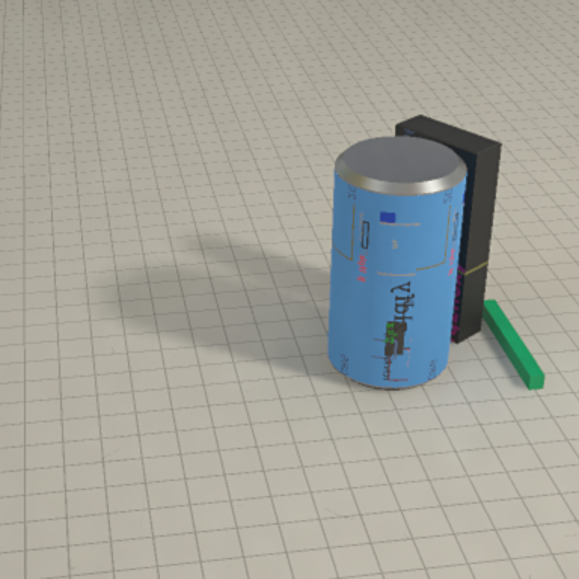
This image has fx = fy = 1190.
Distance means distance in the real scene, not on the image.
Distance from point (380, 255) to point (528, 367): 4 in
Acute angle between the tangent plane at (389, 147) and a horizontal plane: 0°
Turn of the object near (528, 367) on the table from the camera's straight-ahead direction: 11°
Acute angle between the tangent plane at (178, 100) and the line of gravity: 90°
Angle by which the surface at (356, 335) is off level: 90°
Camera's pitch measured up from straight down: 60°
